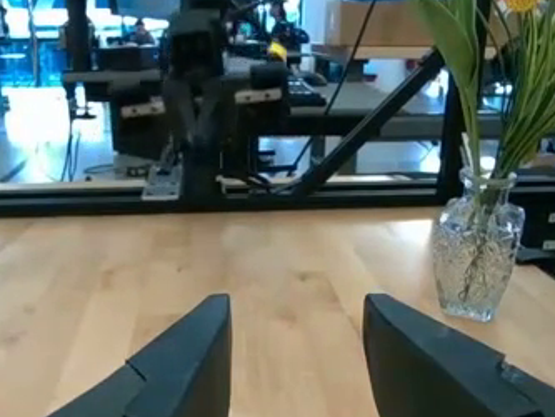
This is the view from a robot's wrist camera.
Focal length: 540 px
Prompt: I need the actual distance from the point at <534, 139> to the point at <24, 262>, not the on-screen one.
Response: 20.1 inches

Prompt: Estimate how far from the lens the point at <534, 139> is.
Response: 16.3 inches

Prompt: Range to the point at <192, 162>?
Response: 29.3 inches

Prompt: Could you work out the distance between the point at <375, 182> and the point at <240, 212>?
Response: 8.9 inches

Prompt: Is the gap between the camera and the point at <24, 262> smaller than 12 inches?
Response: no

